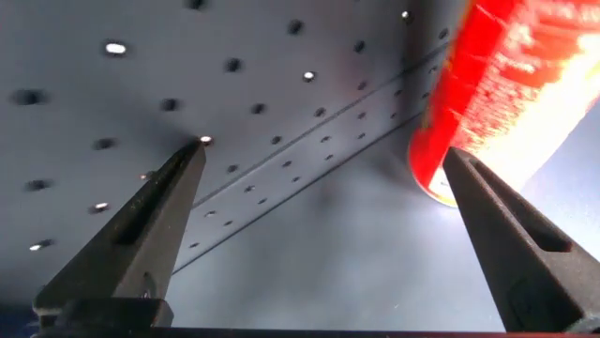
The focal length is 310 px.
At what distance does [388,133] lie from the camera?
0.205 metres

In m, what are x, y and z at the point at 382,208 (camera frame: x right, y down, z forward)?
(0.051, 0.022, 0.189)

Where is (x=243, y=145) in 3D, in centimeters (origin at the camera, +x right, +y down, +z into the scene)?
(-2.5, -1.2, 13.5)

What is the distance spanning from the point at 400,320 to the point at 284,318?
64 millimetres

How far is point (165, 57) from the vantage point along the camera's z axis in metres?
0.086

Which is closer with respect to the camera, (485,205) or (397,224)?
(485,205)

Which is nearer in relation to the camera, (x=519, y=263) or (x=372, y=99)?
(x=519, y=263)

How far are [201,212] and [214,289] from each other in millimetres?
59

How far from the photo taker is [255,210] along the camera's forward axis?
191mm

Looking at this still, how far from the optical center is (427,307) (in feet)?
0.537

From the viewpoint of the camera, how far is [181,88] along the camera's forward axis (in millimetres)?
97

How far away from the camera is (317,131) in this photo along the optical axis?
0.160m

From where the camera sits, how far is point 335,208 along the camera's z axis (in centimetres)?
19.4

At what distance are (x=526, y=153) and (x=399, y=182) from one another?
0.076 metres

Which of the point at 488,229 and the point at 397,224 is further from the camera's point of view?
the point at 397,224

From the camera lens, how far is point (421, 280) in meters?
0.169

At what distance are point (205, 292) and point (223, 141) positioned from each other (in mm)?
111

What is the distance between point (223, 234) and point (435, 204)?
0.428 ft

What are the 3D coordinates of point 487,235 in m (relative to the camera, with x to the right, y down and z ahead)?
(0.058, 0.019, 0.096)

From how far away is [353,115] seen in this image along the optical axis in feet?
0.545
